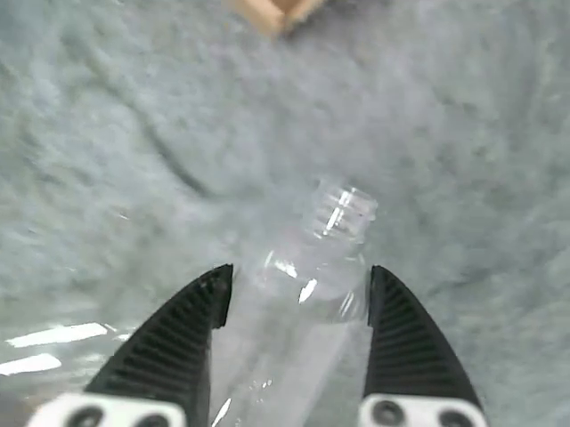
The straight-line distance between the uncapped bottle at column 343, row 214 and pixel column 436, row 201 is 4cm.
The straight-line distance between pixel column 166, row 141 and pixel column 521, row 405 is 23cm.
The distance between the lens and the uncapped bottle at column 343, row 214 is 19cm.
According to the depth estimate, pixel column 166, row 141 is 17cm from the camera.
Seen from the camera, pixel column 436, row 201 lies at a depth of 19cm.
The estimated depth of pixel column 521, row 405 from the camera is 22cm.
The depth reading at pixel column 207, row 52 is 17cm.
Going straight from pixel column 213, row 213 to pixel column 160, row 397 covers 11cm.
